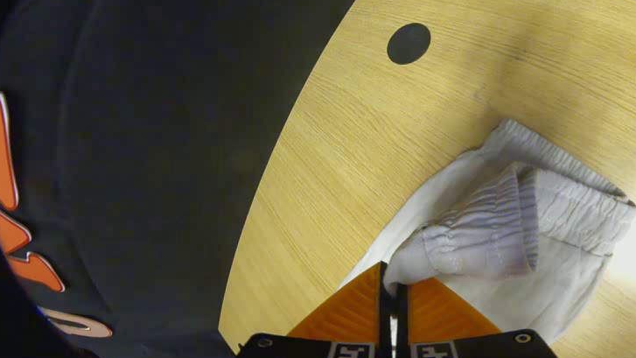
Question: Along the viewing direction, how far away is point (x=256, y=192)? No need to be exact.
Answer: Point (x=256, y=192) sits 0.47 metres from the camera.

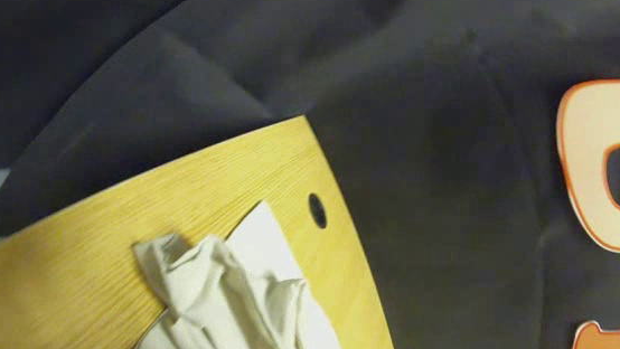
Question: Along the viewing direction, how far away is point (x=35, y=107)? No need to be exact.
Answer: Point (x=35, y=107) sits 0.40 metres from the camera.

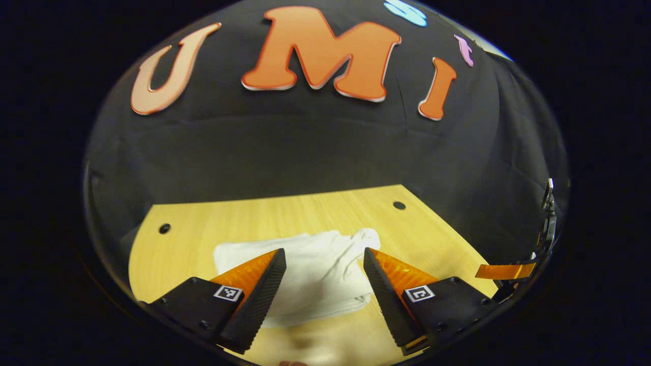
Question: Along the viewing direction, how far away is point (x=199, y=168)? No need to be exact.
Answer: Point (x=199, y=168) sits 0.35 metres from the camera.

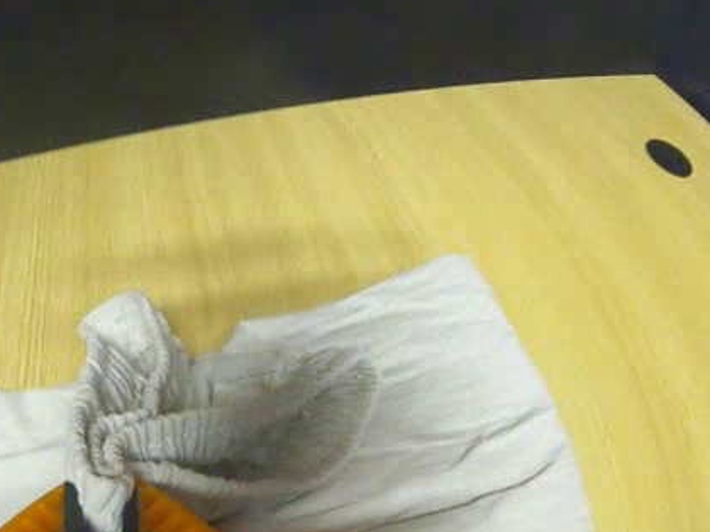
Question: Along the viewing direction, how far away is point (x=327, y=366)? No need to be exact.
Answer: Point (x=327, y=366) sits 0.22 metres from the camera.

